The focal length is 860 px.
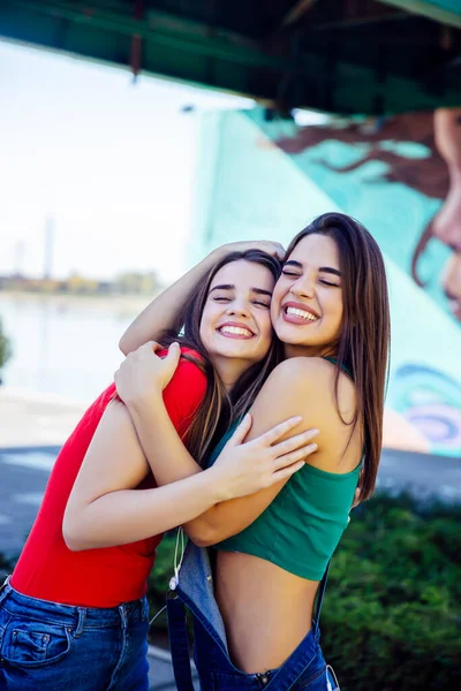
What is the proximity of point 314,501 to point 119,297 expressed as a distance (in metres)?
11.9

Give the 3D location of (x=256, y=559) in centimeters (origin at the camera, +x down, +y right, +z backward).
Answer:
(41, 5, -166)

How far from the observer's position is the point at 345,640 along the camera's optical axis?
3.39 metres

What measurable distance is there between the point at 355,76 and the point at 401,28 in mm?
784

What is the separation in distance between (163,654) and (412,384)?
632 cm

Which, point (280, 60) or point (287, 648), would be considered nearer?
point (287, 648)

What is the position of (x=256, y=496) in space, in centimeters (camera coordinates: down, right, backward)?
(28, 5, -161)

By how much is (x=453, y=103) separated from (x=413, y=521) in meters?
5.94

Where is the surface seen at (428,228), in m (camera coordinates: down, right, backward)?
(-1.26, 2.12, -9.20)

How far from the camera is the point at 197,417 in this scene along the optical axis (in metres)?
1.75

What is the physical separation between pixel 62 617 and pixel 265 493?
1.48 feet

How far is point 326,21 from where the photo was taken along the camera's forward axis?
330 inches

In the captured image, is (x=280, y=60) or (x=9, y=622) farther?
(x=280, y=60)

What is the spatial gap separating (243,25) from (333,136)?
1888 millimetres

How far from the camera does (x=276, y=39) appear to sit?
8.64 meters

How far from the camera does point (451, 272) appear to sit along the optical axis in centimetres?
903

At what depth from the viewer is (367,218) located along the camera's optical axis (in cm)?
956

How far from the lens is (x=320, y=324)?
1761 mm

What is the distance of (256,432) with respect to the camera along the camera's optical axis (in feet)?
5.43

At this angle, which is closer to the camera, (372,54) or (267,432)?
(267,432)

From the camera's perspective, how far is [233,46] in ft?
26.2
